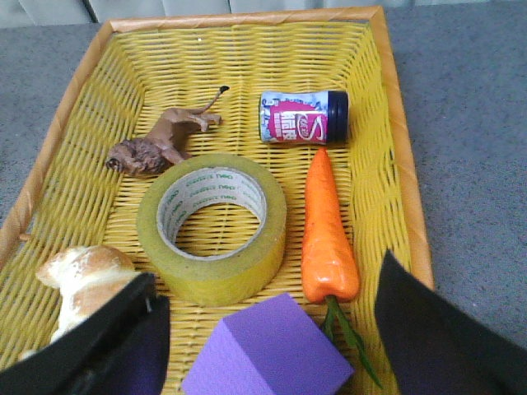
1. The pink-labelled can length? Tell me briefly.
End to end, the pink-labelled can spans about 76 millimetres.
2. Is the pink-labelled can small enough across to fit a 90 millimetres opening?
Yes
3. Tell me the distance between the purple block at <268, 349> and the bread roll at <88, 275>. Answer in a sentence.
Measured point to point, the purple block at <268, 349> and the bread roll at <88, 275> are 138 millimetres apart.
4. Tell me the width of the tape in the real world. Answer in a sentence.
The physical width of the tape comes out to 106 millimetres.
